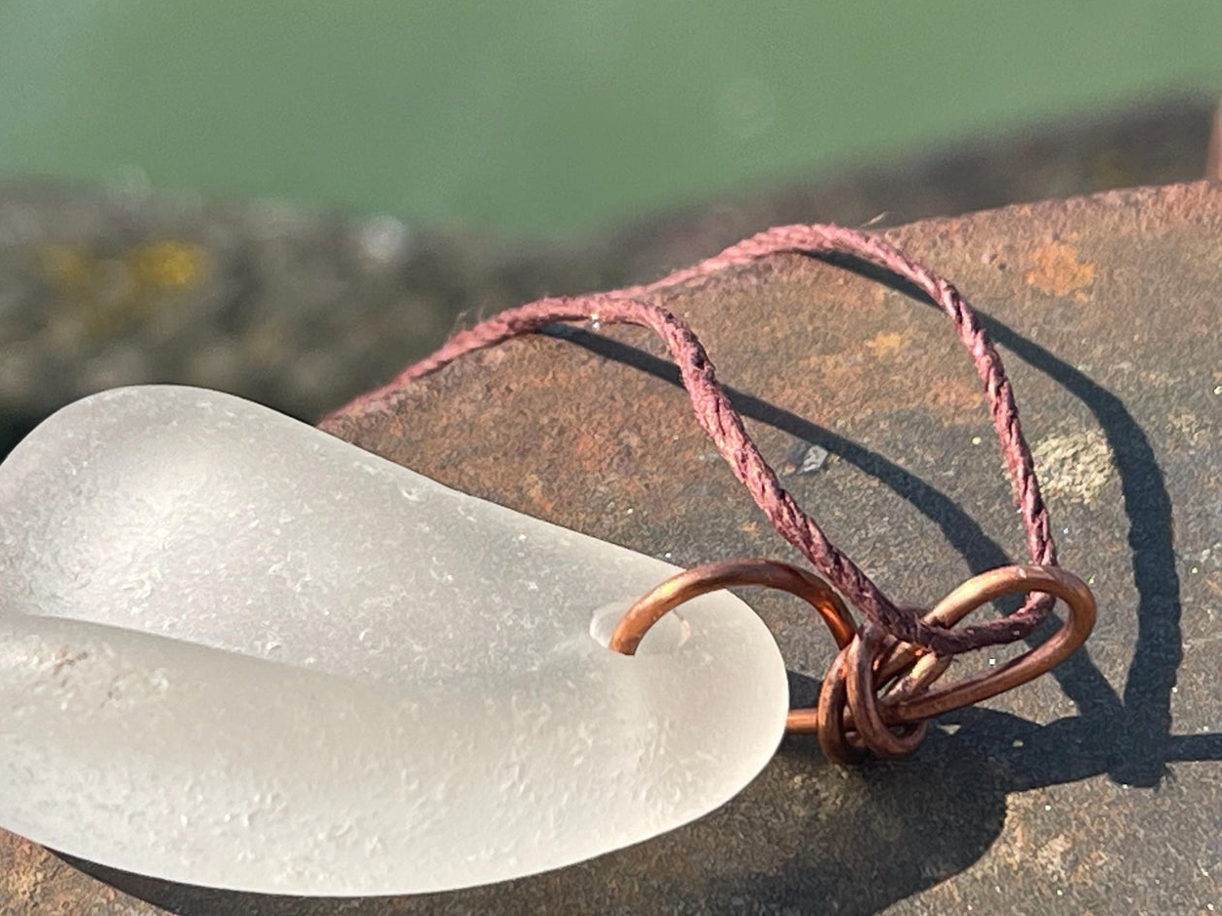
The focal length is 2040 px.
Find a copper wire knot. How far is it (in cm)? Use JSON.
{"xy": [876, 659], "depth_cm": 8.2}
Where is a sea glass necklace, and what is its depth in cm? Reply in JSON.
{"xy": [398, 641], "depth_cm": 8.1}
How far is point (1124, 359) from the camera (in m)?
0.096
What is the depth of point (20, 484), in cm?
8.6
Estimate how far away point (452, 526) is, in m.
0.085
